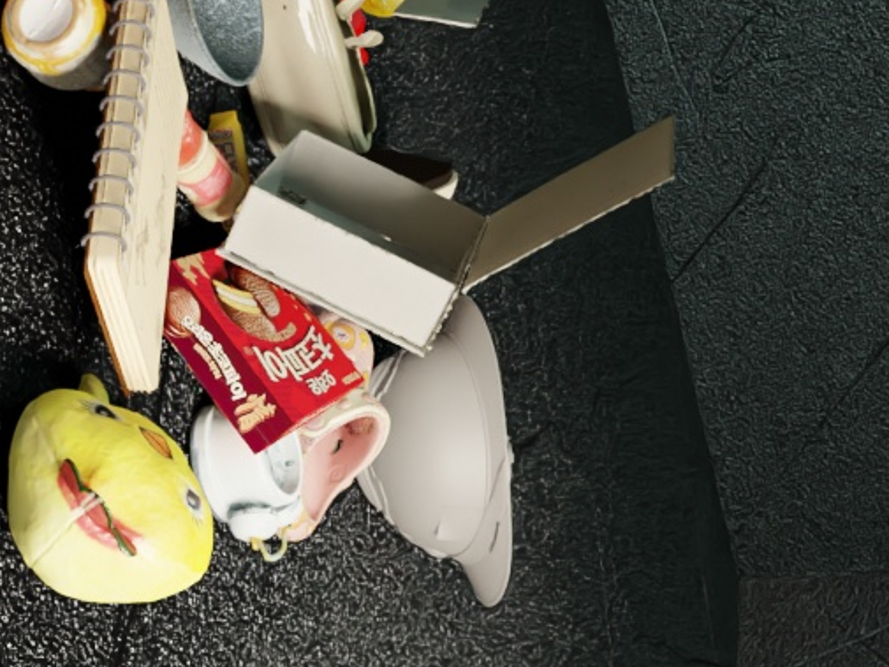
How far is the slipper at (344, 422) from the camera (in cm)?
125.4
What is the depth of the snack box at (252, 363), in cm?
112.0
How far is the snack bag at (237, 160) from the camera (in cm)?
122.0
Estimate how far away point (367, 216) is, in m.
1.361
